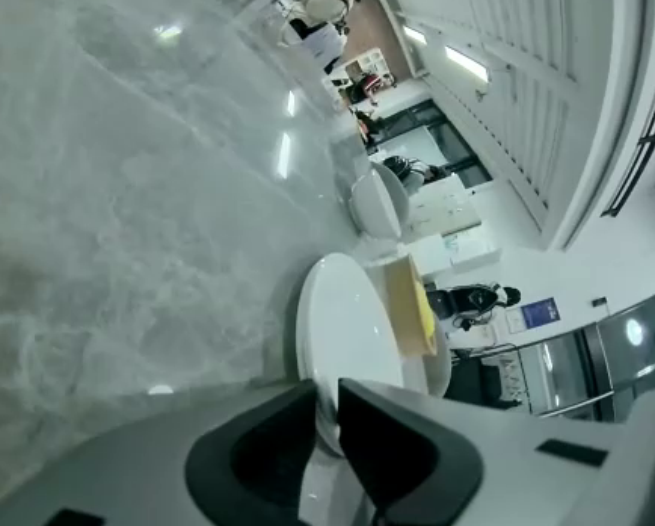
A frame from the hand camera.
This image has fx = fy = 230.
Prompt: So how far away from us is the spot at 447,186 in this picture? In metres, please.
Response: The camera sees the spot at 447,186 at a depth of 2.96 metres.

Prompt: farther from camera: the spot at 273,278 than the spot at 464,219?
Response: Nope.

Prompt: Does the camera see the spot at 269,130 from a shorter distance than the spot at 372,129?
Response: Yep.

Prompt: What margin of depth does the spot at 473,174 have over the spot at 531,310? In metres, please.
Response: With the spot at 531,310 set to zero depth, the spot at 473,174 sits at 1.40 metres.

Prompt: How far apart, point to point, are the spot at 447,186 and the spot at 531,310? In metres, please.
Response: The Euclidean distance from the spot at 447,186 to the spot at 531,310 measures 1.98 metres.

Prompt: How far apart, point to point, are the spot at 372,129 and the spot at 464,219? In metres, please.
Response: The spot at 372,129 and the spot at 464,219 are 2.97 metres apart.

